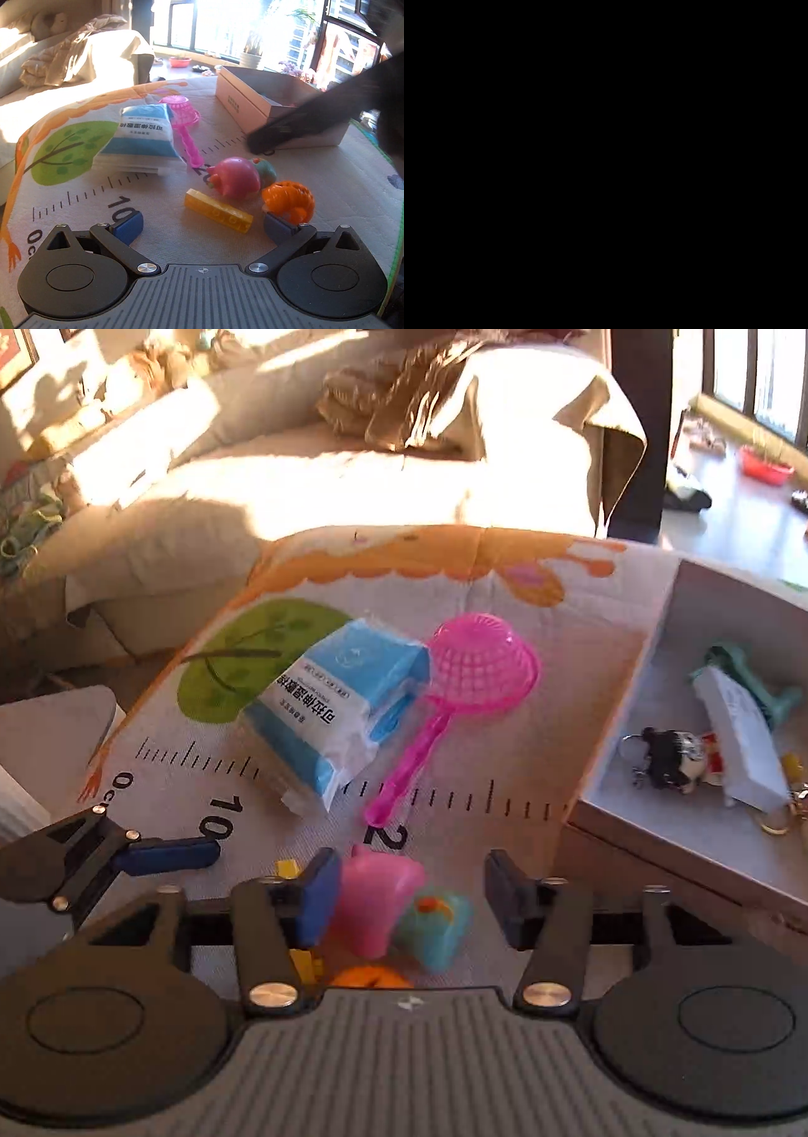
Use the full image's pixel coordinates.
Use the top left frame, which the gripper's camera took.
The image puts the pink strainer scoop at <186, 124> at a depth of 275 millimetres.
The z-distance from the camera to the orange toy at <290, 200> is 136 millimetres.
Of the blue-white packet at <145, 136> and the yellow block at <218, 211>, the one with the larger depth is the blue-white packet.
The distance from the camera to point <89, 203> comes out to 163 millimetres.
